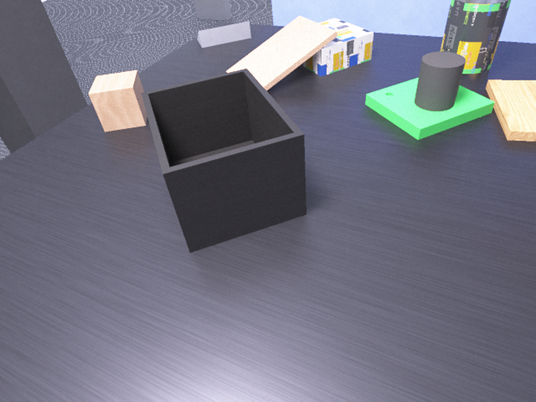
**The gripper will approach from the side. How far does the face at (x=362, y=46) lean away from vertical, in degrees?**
0

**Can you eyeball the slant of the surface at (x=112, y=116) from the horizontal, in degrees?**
90

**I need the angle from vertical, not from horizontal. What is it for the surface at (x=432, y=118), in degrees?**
89

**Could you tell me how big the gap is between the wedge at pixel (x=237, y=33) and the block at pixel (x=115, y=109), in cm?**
21.8

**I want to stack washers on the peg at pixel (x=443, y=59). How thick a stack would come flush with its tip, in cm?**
5.1

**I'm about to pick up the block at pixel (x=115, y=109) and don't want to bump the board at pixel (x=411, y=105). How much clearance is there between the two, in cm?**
28.6

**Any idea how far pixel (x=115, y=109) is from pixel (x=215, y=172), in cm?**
26.3

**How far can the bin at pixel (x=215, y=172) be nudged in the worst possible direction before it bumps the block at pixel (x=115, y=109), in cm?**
9.9

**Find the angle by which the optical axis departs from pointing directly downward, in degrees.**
48

